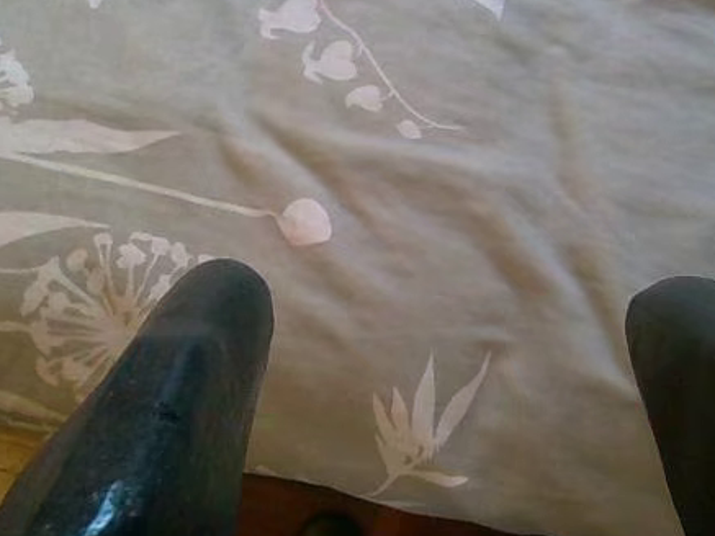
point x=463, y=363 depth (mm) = 280
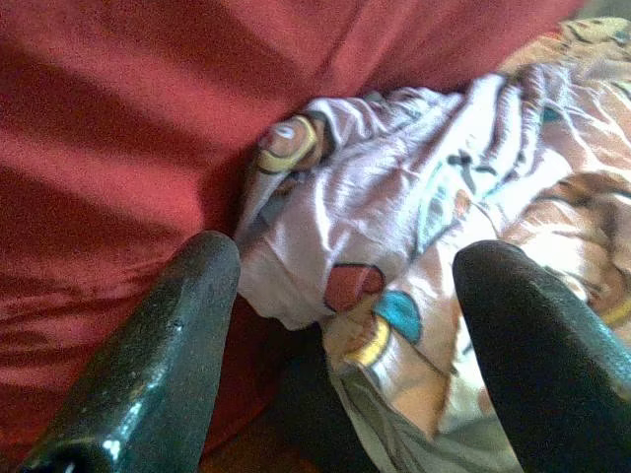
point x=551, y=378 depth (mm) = 66
